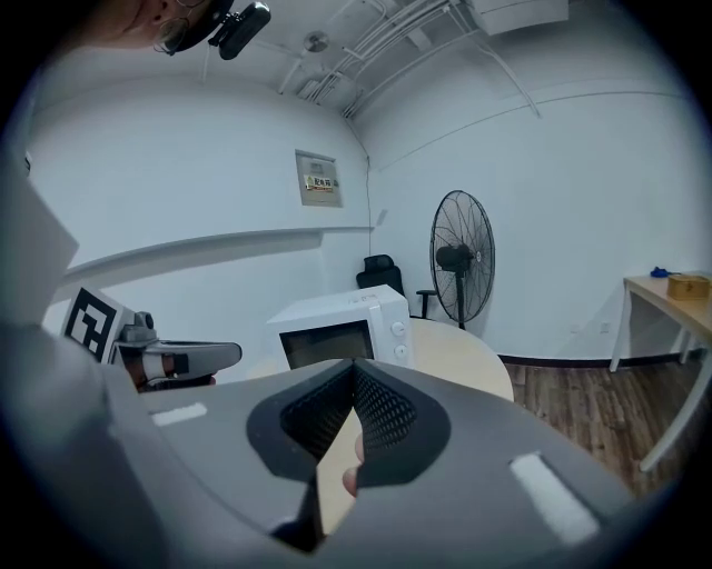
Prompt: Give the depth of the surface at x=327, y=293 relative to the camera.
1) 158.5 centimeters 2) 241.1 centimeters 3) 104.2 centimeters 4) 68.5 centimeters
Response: 1)

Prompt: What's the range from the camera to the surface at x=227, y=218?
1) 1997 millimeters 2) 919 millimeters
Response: 2)

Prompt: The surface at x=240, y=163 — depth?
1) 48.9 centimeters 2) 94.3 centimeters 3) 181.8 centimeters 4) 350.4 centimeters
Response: 2)

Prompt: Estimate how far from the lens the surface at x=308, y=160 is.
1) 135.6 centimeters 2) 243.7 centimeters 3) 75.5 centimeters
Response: 1)

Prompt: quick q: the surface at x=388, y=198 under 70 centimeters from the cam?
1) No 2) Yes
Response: 1)

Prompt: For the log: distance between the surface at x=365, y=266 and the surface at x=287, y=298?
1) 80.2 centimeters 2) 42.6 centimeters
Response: 1)

